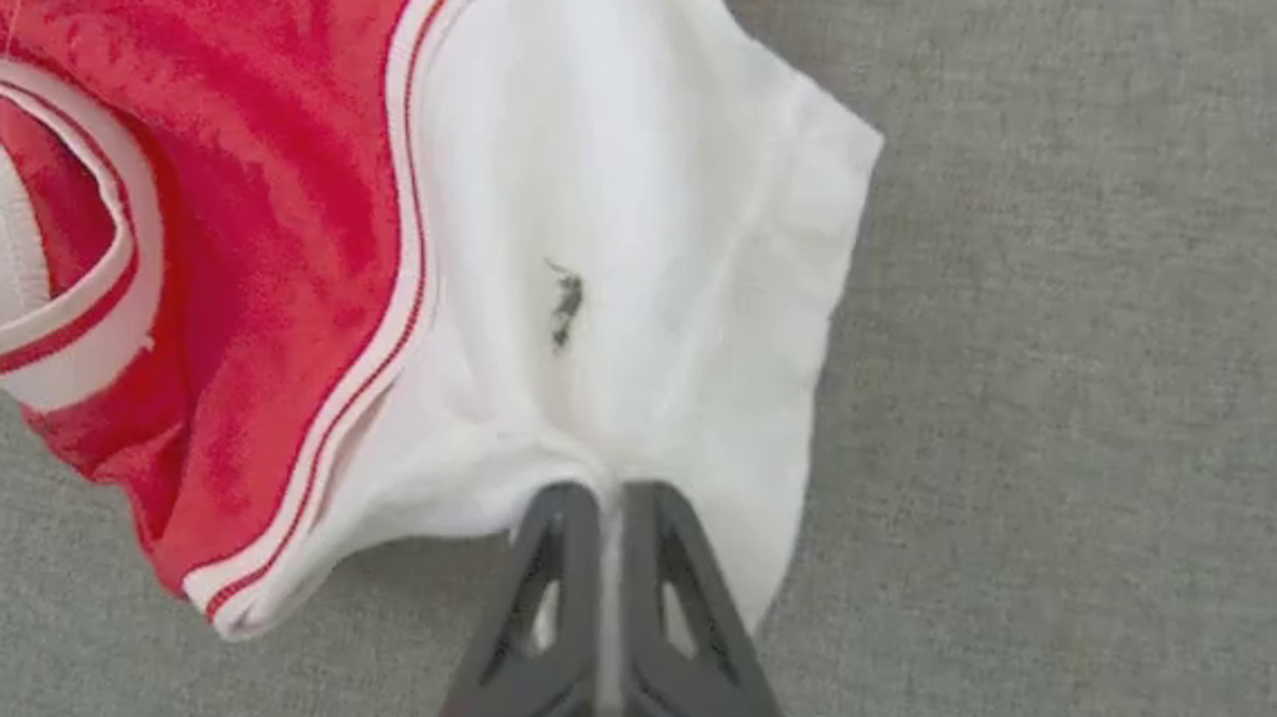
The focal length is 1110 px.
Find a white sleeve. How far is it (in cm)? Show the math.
Location: (644, 169)
Endpoints: (429, 262), (813, 407)
Size in pixels = √((813 - 429)² + (407 - 262)²) = 410 px
Physical size ≈ 5.4 cm
Depth = focal length × physical size / size in pixels = 1110 × 5.4 / 410 = 14.6 cm
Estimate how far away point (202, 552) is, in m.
0.183
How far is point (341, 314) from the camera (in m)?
0.190
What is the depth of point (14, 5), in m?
0.217
